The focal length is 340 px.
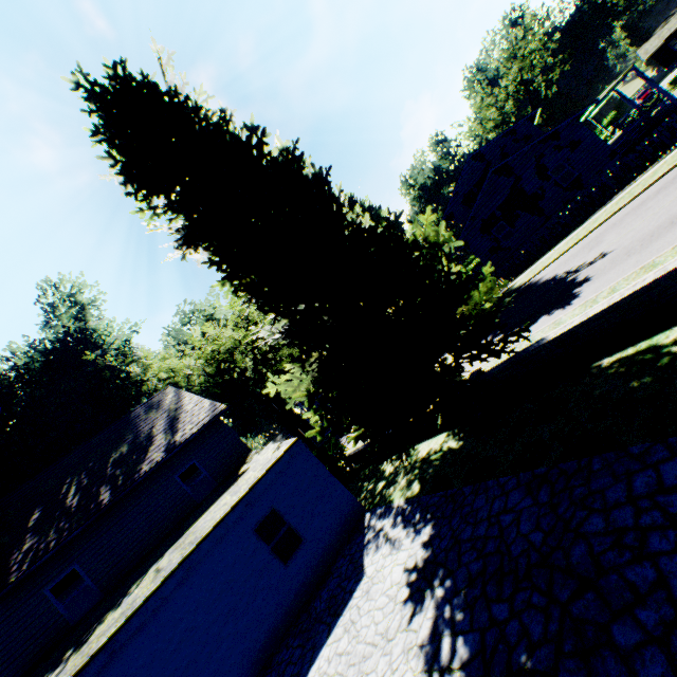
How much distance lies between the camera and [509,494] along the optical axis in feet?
20.5

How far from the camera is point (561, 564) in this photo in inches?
172

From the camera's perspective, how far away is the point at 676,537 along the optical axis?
3551mm

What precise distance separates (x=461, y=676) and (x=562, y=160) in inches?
1122

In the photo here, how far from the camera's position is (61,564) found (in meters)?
12.0

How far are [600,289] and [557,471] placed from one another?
7245 mm

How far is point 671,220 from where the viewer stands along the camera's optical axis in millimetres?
9922

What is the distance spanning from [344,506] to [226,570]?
4.06 meters

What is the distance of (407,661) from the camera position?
16.9 feet

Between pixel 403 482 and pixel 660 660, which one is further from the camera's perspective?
pixel 403 482

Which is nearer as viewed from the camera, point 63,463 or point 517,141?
point 63,463

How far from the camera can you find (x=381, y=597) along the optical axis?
276 inches

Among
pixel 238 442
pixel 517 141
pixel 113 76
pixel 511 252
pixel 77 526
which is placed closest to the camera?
pixel 113 76

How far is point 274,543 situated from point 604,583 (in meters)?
9.04

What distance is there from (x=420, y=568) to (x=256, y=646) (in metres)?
5.81

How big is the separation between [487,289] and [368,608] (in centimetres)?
810

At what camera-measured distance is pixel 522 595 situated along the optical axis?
4477mm

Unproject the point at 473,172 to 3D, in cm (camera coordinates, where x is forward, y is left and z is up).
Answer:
(3406, -1357, 1666)

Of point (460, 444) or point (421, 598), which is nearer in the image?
point (421, 598)

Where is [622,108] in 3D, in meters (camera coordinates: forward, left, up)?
(73.25, -61.46, 49.79)

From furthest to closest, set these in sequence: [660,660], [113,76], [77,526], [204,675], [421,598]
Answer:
[77,526] > [113,76] > [204,675] > [421,598] > [660,660]

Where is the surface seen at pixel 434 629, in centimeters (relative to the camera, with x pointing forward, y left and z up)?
(521, -147, -449)

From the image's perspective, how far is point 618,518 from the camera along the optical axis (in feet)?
13.8
